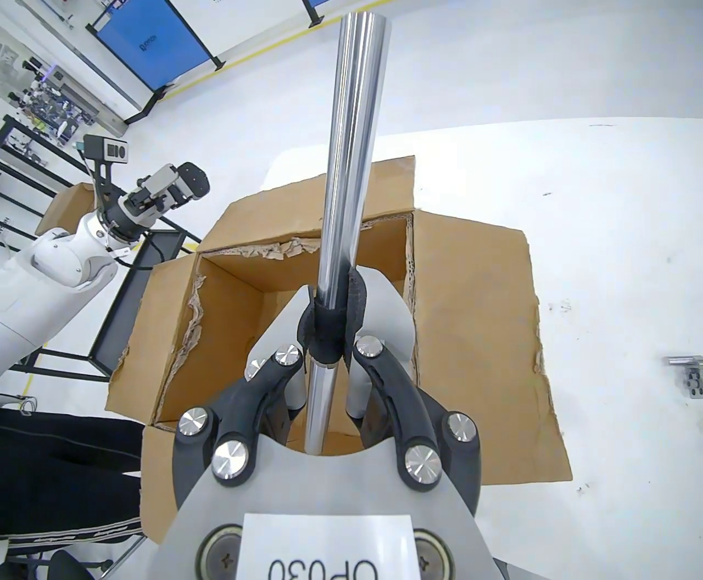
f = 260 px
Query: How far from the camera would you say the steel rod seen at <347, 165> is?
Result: roughly 4.0 in
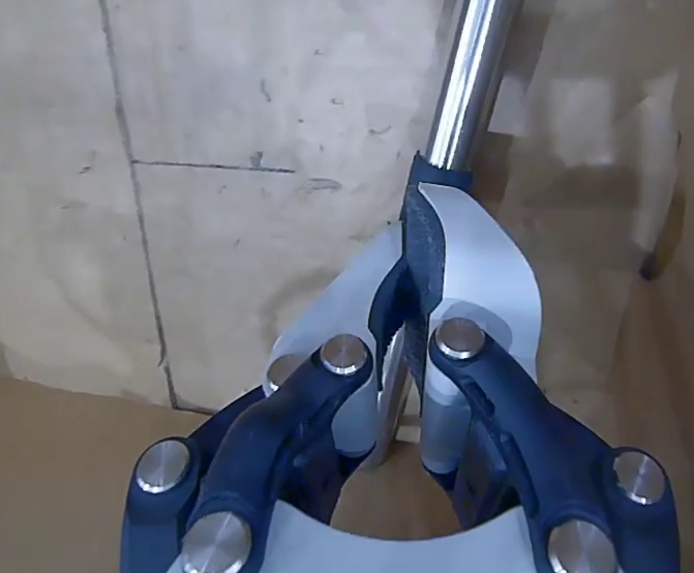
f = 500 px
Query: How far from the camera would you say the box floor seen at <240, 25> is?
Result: roughly 16.7 in
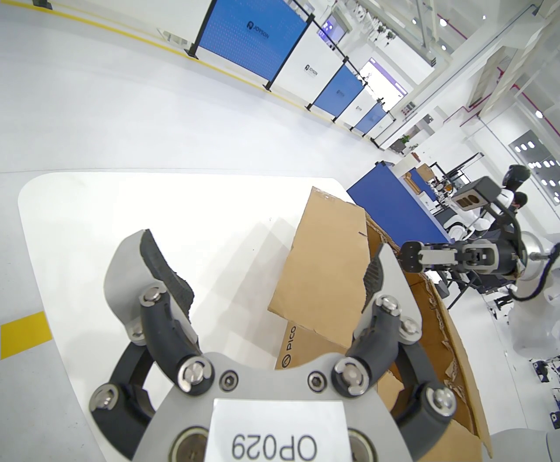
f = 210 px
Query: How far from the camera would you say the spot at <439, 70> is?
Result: roughly 181.0 in
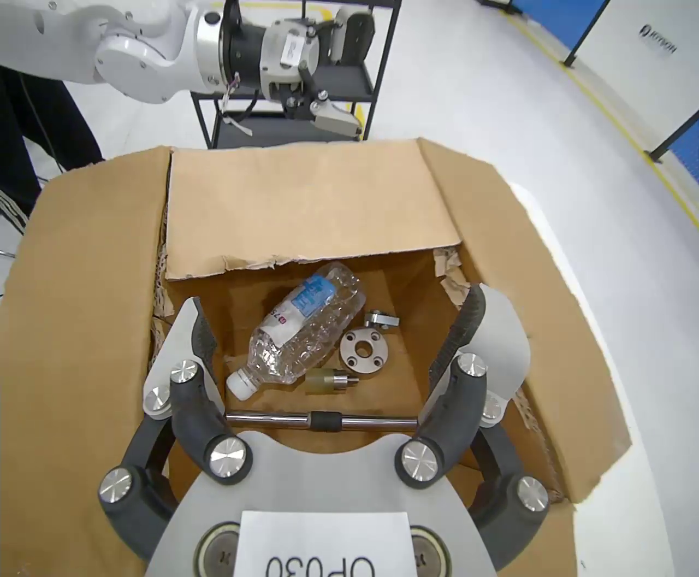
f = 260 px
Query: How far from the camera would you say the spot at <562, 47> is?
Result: roughly 88.6 in
